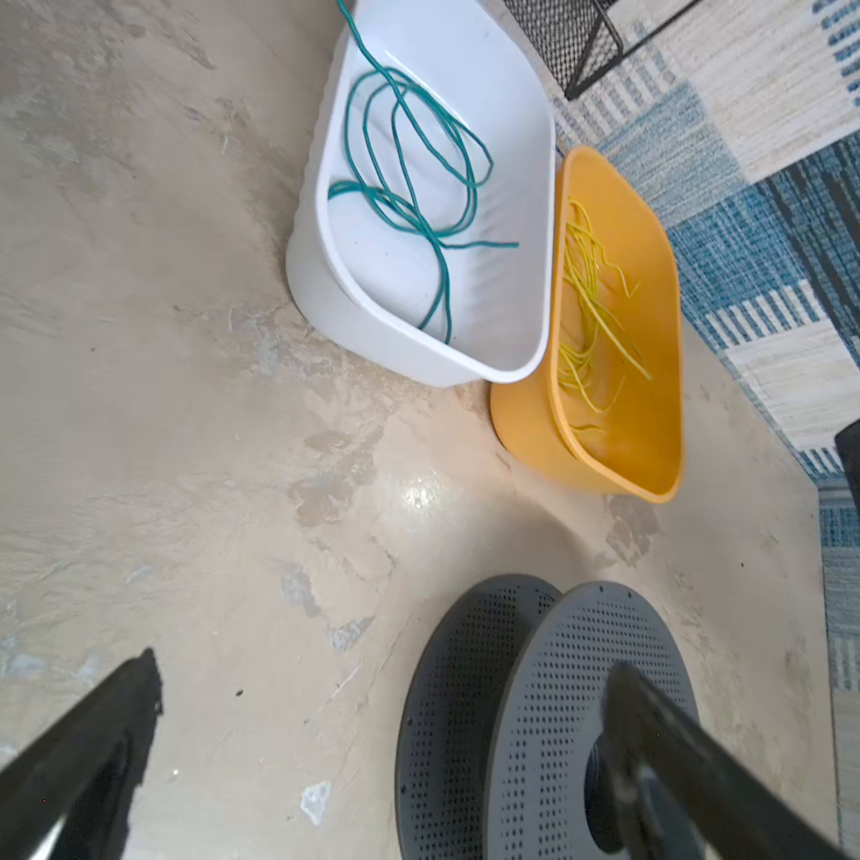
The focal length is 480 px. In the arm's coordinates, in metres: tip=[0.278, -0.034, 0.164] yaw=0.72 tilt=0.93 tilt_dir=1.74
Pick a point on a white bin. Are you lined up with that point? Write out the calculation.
White bin: at (337, 273)
Where the gripper would land if lowered straight down: (176, 625)
Error right in the image ~ 0.035 m
Error up in the image ~ 0.141 m
Image right, in the arm's axes = (cos(yaw), sin(yaw)) = (cos(0.72), sin(0.72)) = (0.752, 0.659)
Image up, in the arm's axes = (-sin(yaw), cos(yaw)) = (-0.659, 0.752)
Move = error right * image right + error up * image up = 0.035 * (0.752, 0.659) + 0.141 * (-0.659, 0.752) = (-0.067, 0.129) m
Goal = tip + move = (0.278, -0.034) + (-0.067, 0.129) = (0.211, 0.095) m
Distance to move = sqrt((-0.067)**2 + 0.129**2) = 0.145 m
Lined up (within 0.02 m)? 0.145 >= 0.02, so no
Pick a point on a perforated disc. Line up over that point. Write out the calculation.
Perforated disc: at (481, 634)
Where the gripper would land if lowered straight down: (176, 625)
Error right in the image ~ 0.188 m
Error up in the image ~ -0.016 m
Image right, in the arm's axes = (cos(yaw), sin(yaw)) = (cos(0.72), sin(0.72)) = (0.752, 0.659)
Image up, in the arm's axes = (-sin(yaw), cos(yaw)) = (-0.659, 0.752)
Move = error right * image right + error up * image up = 0.188 * (0.752, 0.659) + (-0.016) * (-0.659, 0.752) = (0.152, 0.112) m
Goal = tip + move = (0.278, -0.034) + (0.152, 0.112) = (0.430, 0.078) m
Distance to move = sqrt(0.152**2 + 0.112**2) = 0.189 m
Already lined up (within 0.02 m)? 0.189 >= 0.02, so no
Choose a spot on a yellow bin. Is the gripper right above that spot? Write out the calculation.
Yellow bin: at (629, 455)
Where the gripper would land if lowered straight down: (176, 625)
Error right in the image ~ 0.334 m
Error up in the image ~ 0.105 m
Image right, in the arm's axes = (cos(yaw), sin(yaw)) = (cos(0.72), sin(0.72)) = (0.752, 0.659)
Image up, in the arm's axes = (-sin(yaw), cos(yaw)) = (-0.659, 0.752)
Move = error right * image right + error up * image up = 0.334 * (0.752, 0.659) + 0.105 * (-0.659, 0.752) = (0.182, 0.299) m
Goal = tip + move = (0.278, -0.034) + (0.182, 0.299) = (0.460, 0.265) m
Distance to move = sqrt(0.182**2 + 0.299**2) = 0.350 m
Lined up (within 0.02 m)? 0.350 >= 0.02, so no
